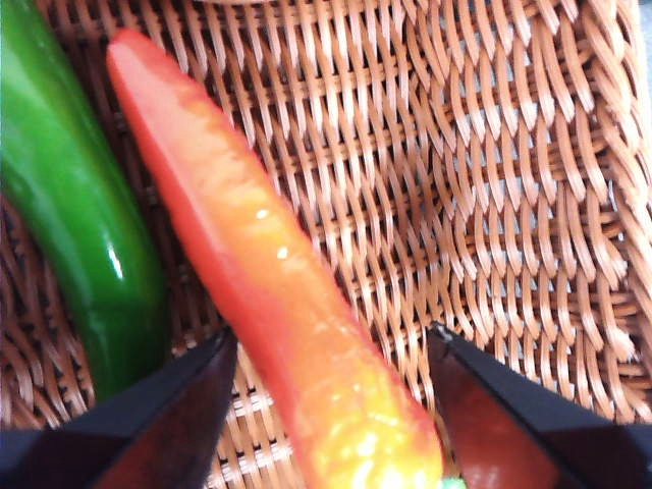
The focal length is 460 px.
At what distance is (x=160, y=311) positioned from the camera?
0.381 ft

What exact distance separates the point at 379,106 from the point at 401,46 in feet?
0.067

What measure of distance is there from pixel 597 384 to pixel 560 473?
10.1 cm

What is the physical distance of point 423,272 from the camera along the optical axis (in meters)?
0.161

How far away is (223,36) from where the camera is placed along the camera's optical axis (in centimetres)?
13.5

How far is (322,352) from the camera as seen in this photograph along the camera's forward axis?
4.35 inches

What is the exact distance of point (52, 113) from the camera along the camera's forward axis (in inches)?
3.98

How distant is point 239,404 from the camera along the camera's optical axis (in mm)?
150

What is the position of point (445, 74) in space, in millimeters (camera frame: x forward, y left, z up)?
(146, -35, 54)

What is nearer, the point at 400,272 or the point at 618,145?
the point at 618,145

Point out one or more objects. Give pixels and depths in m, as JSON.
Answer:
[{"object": "wicker basket", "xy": [489, 204], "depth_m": 0.147}, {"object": "carrot", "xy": [275, 295], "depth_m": 0.116}, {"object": "glossy green vegetable", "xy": [82, 234], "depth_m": 0.106}]

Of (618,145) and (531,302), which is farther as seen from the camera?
(531,302)

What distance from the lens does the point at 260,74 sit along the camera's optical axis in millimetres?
139

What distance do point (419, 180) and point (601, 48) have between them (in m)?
0.063

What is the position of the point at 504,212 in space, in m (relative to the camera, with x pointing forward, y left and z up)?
(0.145, -0.053, 0.010)

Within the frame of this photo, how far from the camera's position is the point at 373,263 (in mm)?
156

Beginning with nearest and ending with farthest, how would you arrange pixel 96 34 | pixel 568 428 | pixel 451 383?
pixel 568 428, pixel 451 383, pixel 96 34

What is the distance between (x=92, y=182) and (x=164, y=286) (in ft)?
0.099
